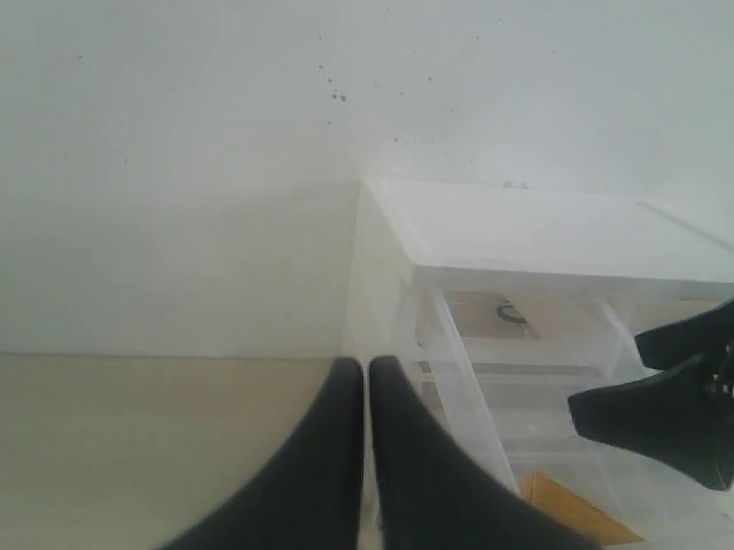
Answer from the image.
<question>Find which of the point at (713, 230) and the point at (46, 32) lies farther from the camera.</question>
<answer>The point at (713, 230).</answer>
<question>what is distance of the point at (217, 409) to the camera</question>
<answer>23.1 inches.</answer>
<question>depth from camera for the point at (413, 148)</question>
<answer>23.8 inches.</answer>
<question>How far from the camera would you say the point at (672, 157) is?</question>
<answer>25.7 inches.</answer>
